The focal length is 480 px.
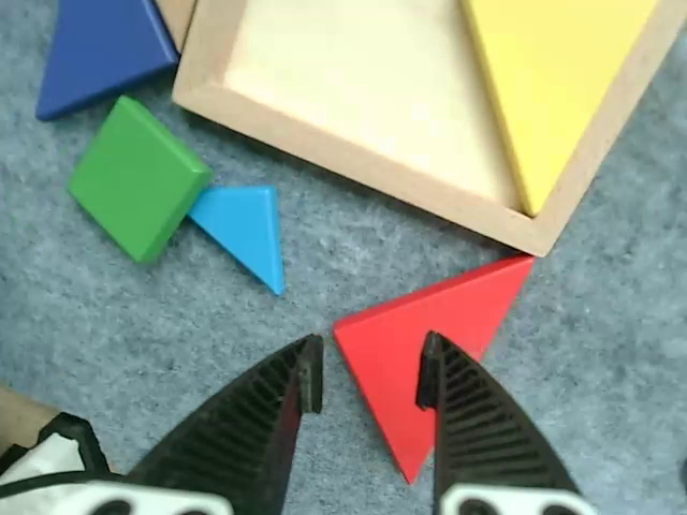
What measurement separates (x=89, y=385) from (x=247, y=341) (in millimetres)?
62

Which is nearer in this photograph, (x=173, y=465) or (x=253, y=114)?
(x=173, y=465)

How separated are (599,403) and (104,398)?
0.18 metres

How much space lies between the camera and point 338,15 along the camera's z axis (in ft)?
0.45

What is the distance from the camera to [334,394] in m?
0.17

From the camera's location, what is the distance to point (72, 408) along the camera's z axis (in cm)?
18.0

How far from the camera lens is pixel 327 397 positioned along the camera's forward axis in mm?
176

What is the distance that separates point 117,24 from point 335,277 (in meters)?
0.10

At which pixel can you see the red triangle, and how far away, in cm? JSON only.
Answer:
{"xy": [455, 317], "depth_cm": 15.3}

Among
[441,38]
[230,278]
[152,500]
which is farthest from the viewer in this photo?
[230,278]

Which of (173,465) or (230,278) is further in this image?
(230,278)

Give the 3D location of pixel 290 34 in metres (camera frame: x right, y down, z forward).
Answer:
(-0.019, -0.063, 0.138)

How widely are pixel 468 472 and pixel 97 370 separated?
0.15 metres

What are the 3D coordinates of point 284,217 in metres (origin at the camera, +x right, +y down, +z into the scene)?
(-0.023, -0.013, 0.156)

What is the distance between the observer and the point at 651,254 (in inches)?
6.05

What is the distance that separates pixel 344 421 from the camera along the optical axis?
179 millimetres

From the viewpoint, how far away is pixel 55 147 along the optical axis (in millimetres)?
153

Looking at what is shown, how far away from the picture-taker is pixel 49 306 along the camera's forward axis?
16.9cm
